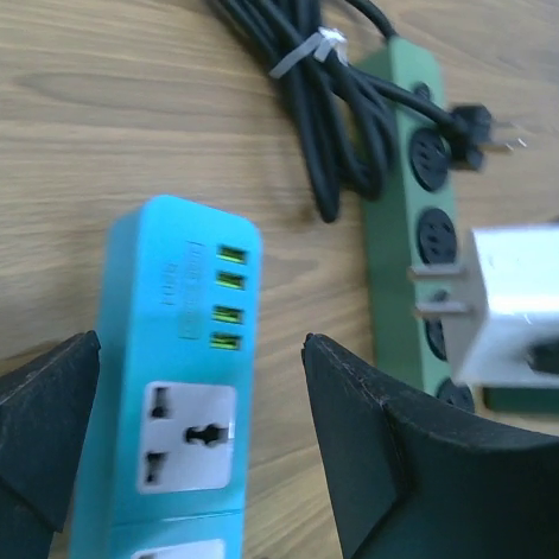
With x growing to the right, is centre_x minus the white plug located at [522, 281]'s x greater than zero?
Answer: No
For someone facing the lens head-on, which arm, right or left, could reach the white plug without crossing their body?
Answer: Left
